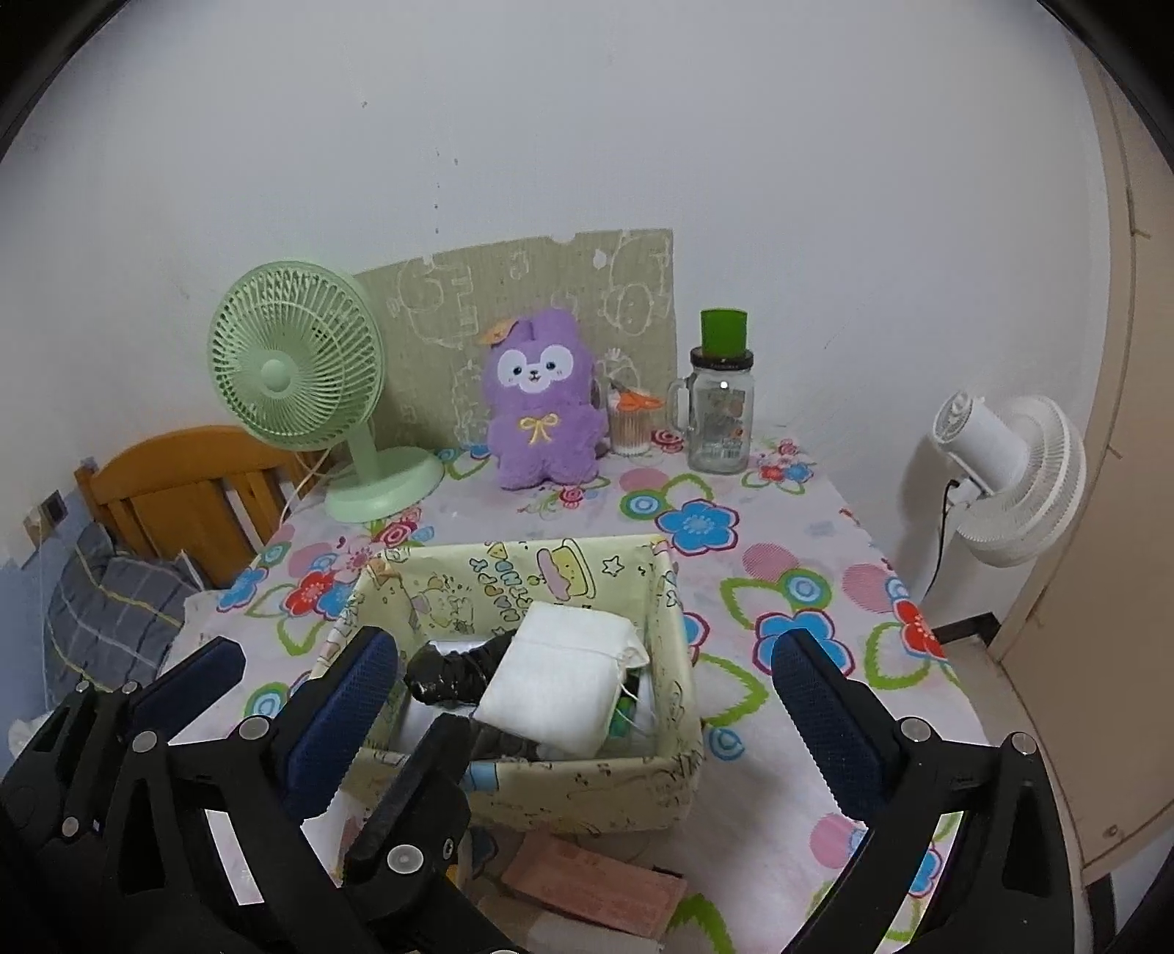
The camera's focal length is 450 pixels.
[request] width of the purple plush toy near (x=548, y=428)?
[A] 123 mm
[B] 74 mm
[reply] A
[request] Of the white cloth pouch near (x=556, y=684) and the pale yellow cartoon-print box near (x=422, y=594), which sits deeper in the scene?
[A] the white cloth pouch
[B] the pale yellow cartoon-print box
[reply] B
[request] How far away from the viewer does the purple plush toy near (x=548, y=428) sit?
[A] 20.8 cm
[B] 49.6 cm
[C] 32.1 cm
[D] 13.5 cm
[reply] B
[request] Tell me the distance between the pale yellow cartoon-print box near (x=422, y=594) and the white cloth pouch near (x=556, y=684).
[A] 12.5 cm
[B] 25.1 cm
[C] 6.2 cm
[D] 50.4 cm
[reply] A
